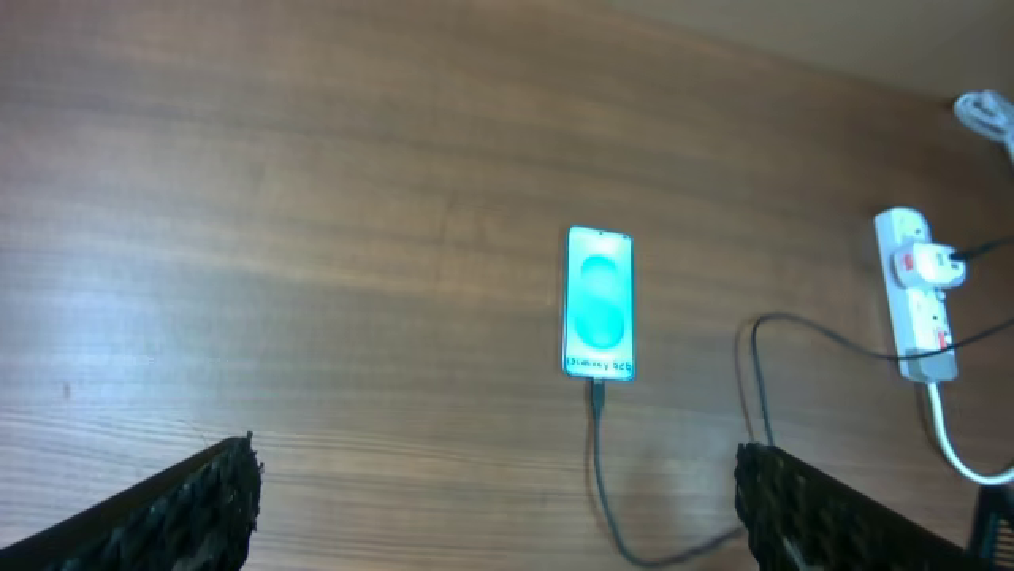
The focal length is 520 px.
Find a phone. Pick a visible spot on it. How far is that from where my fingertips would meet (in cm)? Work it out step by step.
Where the fingertips would meet: at (503, 468), depth: about 9.5 cm
Phone: at (599, 251), depth: about 50.9 cm
Forward = object depth - fingertip depth = 50.9 - 9.5 = 41.4 cm
Right of the fingertips: about 9.1 cm
Down from the fingertips: about -6.8 cm
Straight-line distance = sqrt(forward^2 + right^2 + down^2) = sqrt(41.4^2 + 9.1^2 + (-6.8)^2) = 42.9 cm
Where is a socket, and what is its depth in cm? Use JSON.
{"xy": [921, 322], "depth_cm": 57.3}
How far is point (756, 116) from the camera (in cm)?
63.5
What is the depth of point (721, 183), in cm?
58.7
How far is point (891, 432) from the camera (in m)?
0.549
